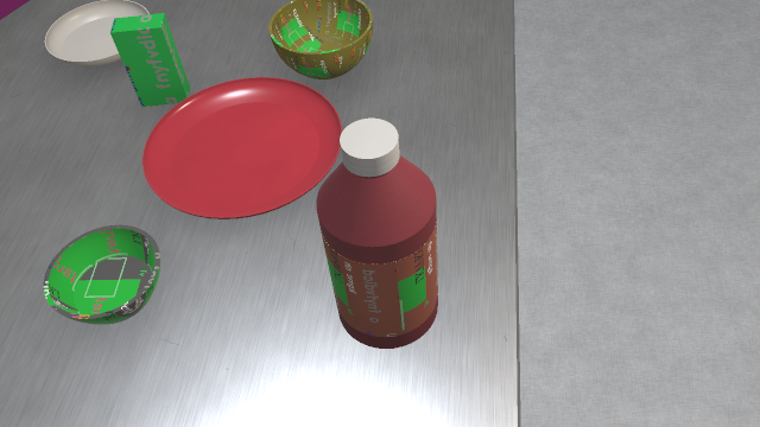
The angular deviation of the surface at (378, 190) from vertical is 34 degrees.
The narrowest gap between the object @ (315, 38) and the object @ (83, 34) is 0.138 m.
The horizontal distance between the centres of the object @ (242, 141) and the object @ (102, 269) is 0.153 m.
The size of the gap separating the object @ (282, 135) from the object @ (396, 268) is 0.076 m.
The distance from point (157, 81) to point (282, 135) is 0.123 m.
